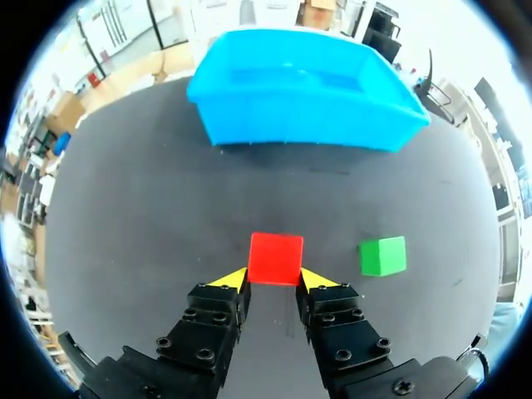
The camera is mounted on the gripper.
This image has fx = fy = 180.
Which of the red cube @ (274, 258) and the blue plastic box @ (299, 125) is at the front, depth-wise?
The red cube is closer to the camera.
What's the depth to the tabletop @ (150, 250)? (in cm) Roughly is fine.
13 cm from the camera.
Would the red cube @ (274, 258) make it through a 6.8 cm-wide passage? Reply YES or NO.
YES.
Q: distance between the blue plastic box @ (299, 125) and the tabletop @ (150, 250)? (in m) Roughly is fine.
Around 0.18 m.
